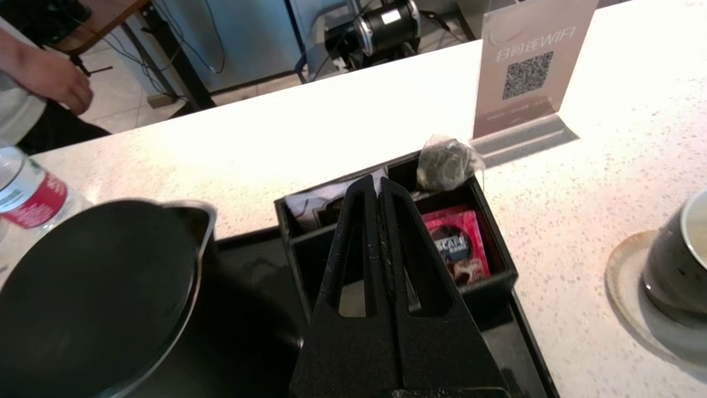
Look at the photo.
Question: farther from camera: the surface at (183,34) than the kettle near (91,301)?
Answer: Yes.

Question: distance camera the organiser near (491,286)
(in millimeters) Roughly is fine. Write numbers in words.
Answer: Three hundred eight millimetres.

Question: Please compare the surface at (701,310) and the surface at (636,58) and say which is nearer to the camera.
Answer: The surface at (701,310).

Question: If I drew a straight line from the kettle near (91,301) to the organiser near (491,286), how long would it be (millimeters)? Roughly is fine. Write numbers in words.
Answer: Two hundred sixty-four millimetres.

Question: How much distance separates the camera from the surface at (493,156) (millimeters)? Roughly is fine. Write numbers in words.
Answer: Four hundred forty-three millimetres.

